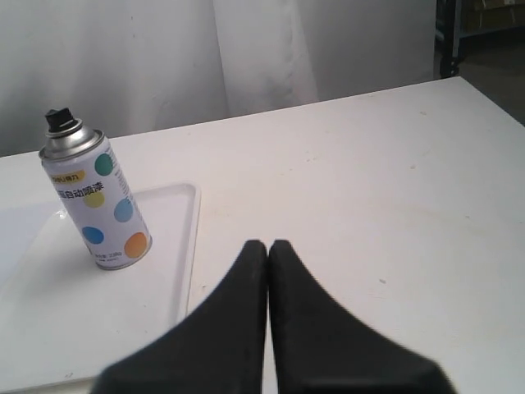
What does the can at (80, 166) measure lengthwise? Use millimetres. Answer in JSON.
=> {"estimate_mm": 167}
